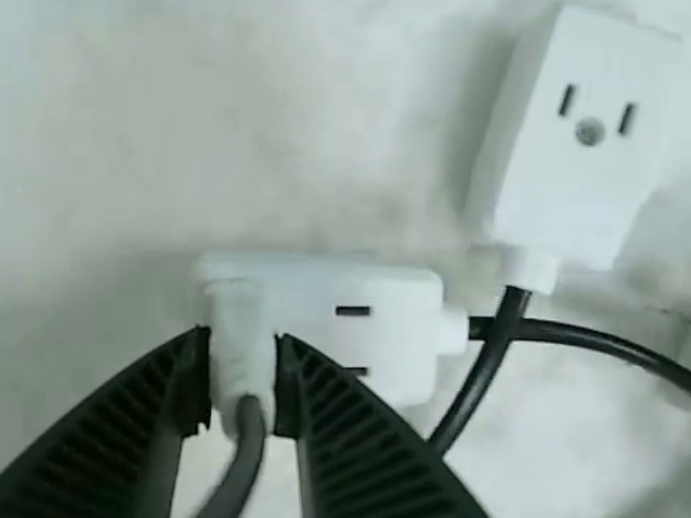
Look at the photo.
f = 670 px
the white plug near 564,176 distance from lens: 5.7 in
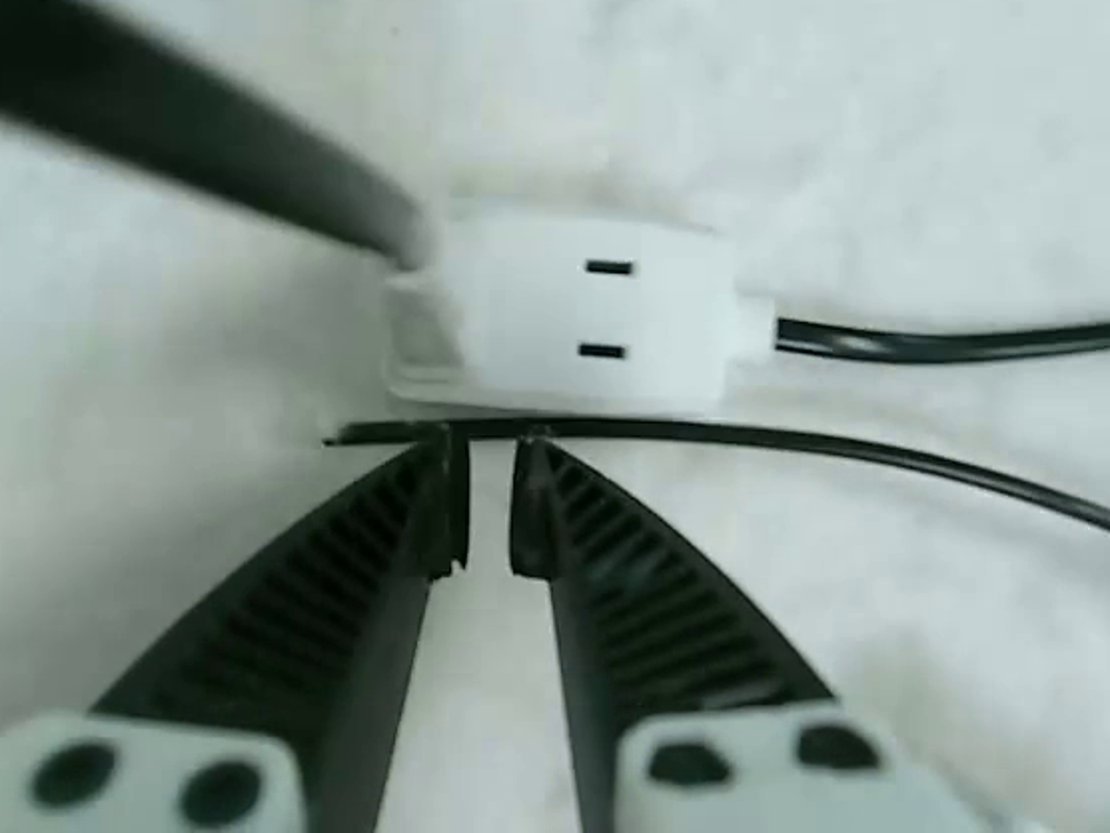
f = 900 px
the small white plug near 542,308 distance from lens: 6.0 in
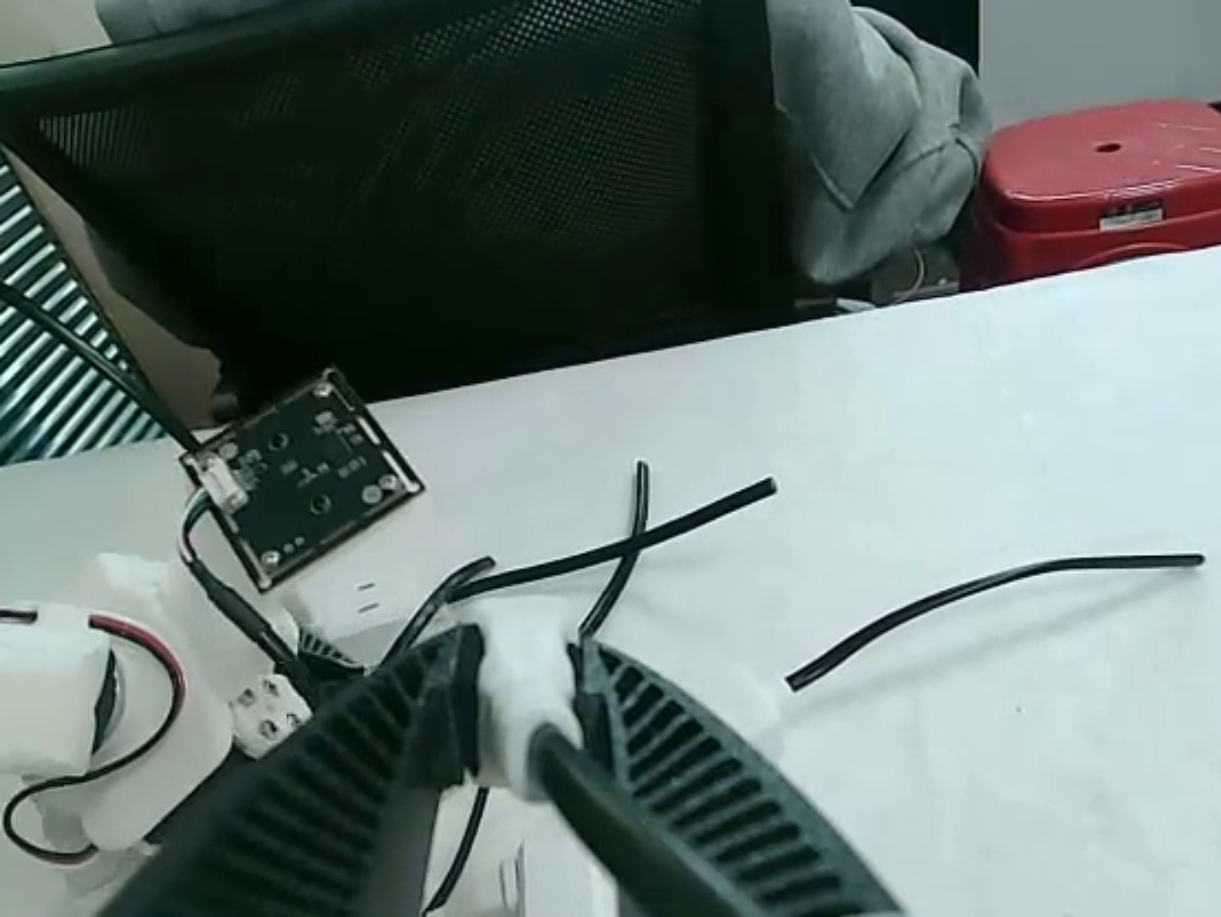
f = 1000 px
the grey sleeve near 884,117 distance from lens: 21.4 in
